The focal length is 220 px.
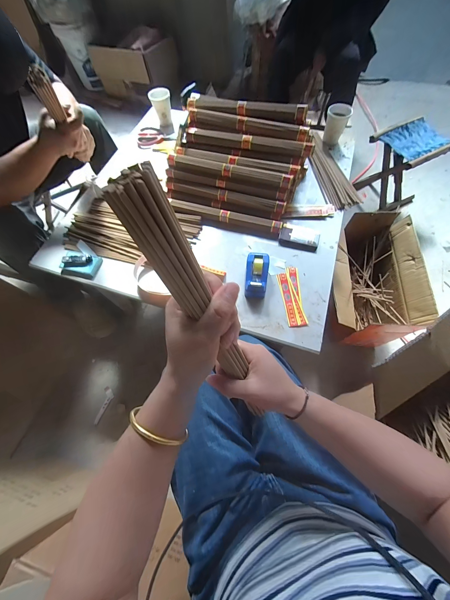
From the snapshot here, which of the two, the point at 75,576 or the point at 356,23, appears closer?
the point at 75,576

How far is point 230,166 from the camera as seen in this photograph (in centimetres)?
59.4

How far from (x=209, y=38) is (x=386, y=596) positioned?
2.37 metres

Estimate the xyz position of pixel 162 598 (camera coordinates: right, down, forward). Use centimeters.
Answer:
(-12.0, 57.5, 43.3)

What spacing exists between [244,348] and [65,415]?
3.040 ft

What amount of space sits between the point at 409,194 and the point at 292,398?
1.43 metres

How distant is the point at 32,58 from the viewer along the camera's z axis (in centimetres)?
65.1

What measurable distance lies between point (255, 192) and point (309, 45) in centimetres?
102.7

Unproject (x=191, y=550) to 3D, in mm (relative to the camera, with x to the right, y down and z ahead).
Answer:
(-56, 414, 372)

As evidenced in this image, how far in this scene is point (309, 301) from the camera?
1.764ft

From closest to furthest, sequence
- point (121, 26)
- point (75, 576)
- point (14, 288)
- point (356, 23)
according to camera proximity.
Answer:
point (75, 576) < point (14, 288) < point (356, 23) < point (121, 26)

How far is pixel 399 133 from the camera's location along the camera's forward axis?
969 millimetres

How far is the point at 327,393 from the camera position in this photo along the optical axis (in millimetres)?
931

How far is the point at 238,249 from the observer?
2.009 ft

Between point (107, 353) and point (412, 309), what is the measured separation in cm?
115.4

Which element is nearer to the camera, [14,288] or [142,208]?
[142,208]

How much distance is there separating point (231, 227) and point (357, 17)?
1.18 m

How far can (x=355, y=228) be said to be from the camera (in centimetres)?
82.2

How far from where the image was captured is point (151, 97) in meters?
0.78

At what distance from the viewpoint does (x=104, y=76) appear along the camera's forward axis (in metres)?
1.56

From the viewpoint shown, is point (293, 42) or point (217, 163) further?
point (293, 42)

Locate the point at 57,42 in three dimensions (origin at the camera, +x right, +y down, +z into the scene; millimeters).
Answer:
(-1112, -1709, 1493)

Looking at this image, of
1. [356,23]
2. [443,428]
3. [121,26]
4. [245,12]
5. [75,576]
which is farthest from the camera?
[121,26]
